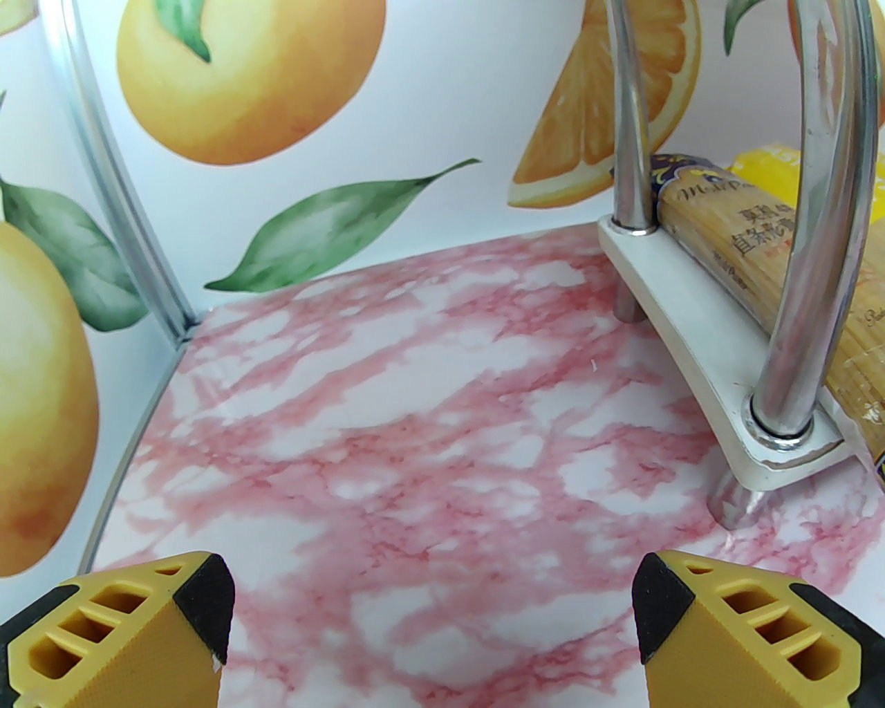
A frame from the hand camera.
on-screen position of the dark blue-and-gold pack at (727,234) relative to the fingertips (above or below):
above
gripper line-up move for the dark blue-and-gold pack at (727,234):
147 mm right, then 53 mm up
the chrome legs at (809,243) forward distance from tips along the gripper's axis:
23 mm
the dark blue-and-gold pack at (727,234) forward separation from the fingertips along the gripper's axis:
114 mm
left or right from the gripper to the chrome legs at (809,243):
right
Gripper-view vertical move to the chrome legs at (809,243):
up
